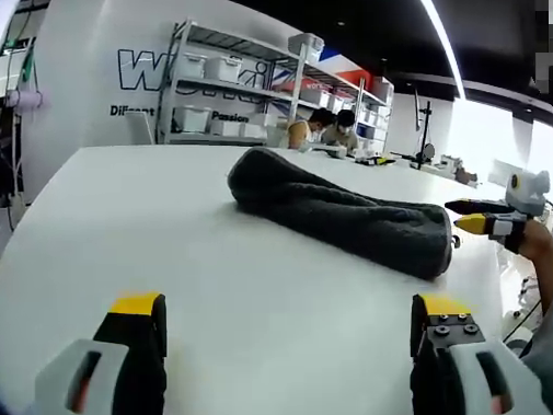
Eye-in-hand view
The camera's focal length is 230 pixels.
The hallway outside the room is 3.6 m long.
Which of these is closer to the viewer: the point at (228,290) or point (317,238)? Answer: point at (228,290)
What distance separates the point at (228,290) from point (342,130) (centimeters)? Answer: 266.0
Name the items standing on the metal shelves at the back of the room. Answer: Storage bins
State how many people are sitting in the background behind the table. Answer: There are two people sitting in the background.
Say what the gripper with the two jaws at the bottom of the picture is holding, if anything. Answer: Nothing, it's empty
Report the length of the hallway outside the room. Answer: 3.6 m
